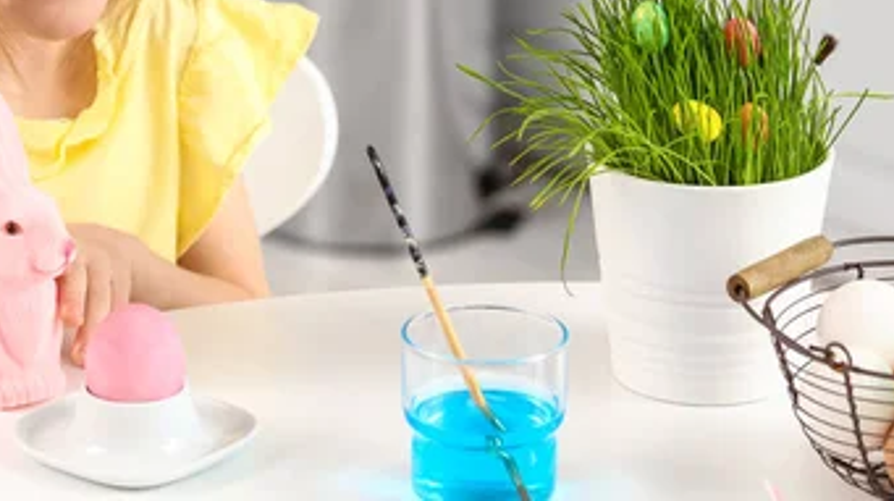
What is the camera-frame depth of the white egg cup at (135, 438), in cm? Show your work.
Edges: (15, 432), (255, 432)
Actual size parallel to the image plane ≈ 11.1 cm
Size in the image = 255 − 15 = 240 px
Focal length ≈ 4060 px
Depth = focal length × actual size / size in the image = 4060 × 11.1 / 240 = 187.8 cm
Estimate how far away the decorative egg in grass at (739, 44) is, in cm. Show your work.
Edges: (734, 15), (750, 67)
Actual size parallel to the image plane ≈ 2.5 cm
Size in the image = √((750 − 734)² + (67 − 15)²) = 54 px
Depth = focal length × actual size / size in the image = 4060 × 2.5 / 54 = 188.0 cm
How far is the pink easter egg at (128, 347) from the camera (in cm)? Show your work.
Edges: (84, 356), (185, 356)
Actual size parallel to the image plane ≈ 4.7 cm
Size in the image = 185 − 84 = 101 px
Depth = focal length × actual size / size in the image = 4060 × 4.7 / 101 = 188.9 cm
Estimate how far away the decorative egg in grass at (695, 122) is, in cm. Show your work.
Edges: (674, 106), (723, 132)
Actual size parallel to the image plane ≈ 2.6 cm
Size in the image = √((723 − 674)² + (132 − 106)²) = 55 px
Depth = focal length × actual size / size in the image = 4060 × 2.6 / 55 = 191.9 cm
